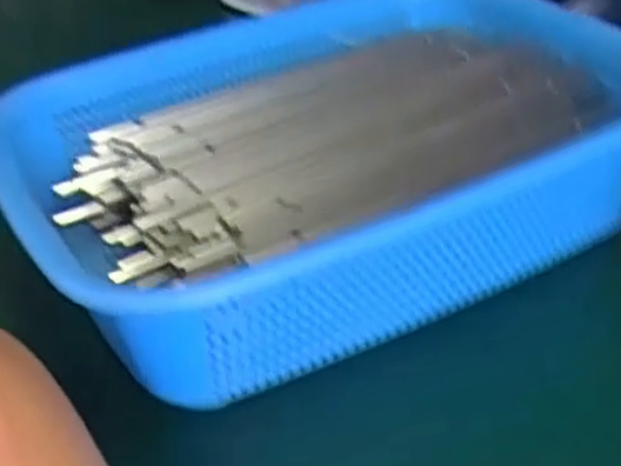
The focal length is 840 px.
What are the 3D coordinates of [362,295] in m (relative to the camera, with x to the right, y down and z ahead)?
(0.020, 0.024, 0.314)

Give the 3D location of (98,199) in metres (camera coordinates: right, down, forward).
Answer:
(-0.101, -0.016, 0.405)

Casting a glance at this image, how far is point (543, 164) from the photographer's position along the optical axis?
309mm

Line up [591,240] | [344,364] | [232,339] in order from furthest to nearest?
[591,240] → [344,364] → [232,339]

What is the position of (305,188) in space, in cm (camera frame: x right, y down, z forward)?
(-0.2, -1.9, 36.4)

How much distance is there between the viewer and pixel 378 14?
467 millimetres

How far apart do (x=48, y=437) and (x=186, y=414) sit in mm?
84

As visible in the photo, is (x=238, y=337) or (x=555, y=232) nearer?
(x=238, y=337)

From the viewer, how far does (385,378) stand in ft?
1.16

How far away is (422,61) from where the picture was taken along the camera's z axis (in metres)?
0.44

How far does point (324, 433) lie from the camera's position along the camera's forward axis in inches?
13.72

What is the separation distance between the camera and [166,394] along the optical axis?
1.053 feet

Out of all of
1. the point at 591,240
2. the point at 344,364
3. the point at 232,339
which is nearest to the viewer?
the point at 232,339

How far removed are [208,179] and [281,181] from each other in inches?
1.26

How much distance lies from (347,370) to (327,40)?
202 millimetres

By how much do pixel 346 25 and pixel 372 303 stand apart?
20.3 cm

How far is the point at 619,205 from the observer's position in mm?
372

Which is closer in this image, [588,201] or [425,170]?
[588,201]

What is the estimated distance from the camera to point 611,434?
1.228 feet

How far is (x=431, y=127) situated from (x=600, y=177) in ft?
0.27

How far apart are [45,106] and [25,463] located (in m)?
0.21

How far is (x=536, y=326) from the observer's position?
0.39 m

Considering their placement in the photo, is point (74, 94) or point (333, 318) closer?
point (333, 318)
